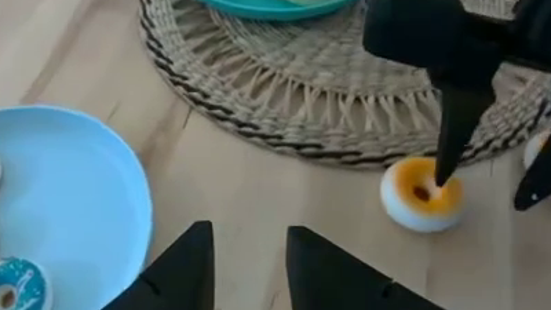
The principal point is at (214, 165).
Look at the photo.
I'm trying to figure out where the yellow mini donut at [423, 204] is compared to the tips of the gripper fingers. Can you give me x, y, z in millimetres? The axes follow the camera: x right, y down, z forward.
Answer: (122, 4, 172)
